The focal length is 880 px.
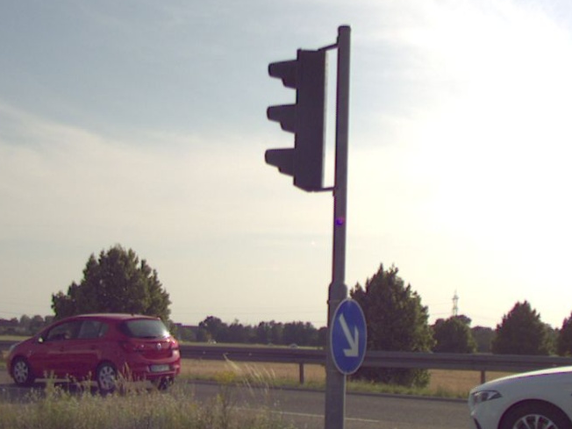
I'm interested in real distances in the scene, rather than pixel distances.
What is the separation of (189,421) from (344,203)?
2.48 m

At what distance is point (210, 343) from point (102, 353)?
2.05 m

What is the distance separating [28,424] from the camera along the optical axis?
800cm

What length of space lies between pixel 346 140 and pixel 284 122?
2.26ft

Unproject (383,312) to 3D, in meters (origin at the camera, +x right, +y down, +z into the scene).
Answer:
(4.05, 4.05, 37.27)

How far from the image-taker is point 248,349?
64.4ft

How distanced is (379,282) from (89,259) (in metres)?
12.5

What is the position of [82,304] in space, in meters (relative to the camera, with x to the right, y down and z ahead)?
(-8.18, 3.50, 34.42)

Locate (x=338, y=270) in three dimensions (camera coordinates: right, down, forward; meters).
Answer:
(0.40, 0.44, 7.06)

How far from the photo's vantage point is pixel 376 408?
46.4 ft

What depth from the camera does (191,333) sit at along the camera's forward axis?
54.5 ft

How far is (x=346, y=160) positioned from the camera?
7.23 metres

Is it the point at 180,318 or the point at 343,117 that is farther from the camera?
the point at 180,318

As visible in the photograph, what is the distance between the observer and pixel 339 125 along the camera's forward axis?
724 cm

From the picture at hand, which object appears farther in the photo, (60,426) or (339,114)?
(60,426)

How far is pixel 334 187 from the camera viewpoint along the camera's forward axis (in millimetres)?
7205

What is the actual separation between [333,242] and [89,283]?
97.8ft

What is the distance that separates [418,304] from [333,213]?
104 feet

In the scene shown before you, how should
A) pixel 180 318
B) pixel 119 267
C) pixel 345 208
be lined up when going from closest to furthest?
1. pixel 345 208
2. pixel 180 318
3. pixel 119 267

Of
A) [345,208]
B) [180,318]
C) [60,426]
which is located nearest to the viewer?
[345,208]

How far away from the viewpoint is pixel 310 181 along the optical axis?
7.30 metres

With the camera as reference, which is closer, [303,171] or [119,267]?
[303,171]

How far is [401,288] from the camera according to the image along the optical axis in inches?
1496
